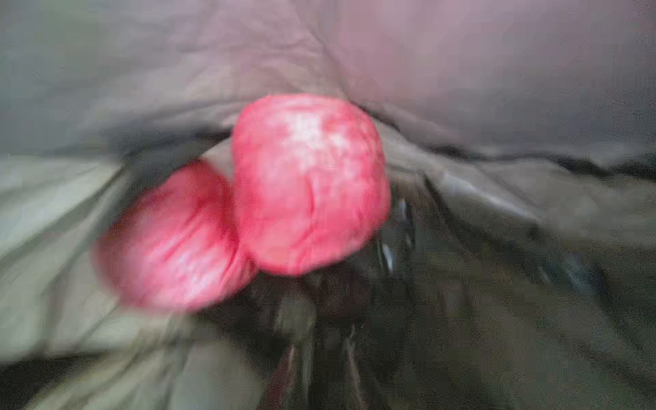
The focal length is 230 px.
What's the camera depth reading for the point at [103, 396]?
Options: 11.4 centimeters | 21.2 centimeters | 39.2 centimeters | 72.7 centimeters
11.4 centimeters

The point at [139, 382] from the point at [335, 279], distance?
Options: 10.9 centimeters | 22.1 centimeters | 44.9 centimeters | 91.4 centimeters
10.9 centimeters

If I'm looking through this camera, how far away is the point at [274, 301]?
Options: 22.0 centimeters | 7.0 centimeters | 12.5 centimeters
12.5 centimeters

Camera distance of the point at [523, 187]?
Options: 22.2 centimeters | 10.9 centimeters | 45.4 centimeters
10.9 centimeters

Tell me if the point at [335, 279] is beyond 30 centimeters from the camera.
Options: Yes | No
No

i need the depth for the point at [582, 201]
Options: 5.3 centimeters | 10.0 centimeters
10.0 centimeters

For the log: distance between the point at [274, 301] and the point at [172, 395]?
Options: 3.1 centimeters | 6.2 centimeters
6.2 centimeters

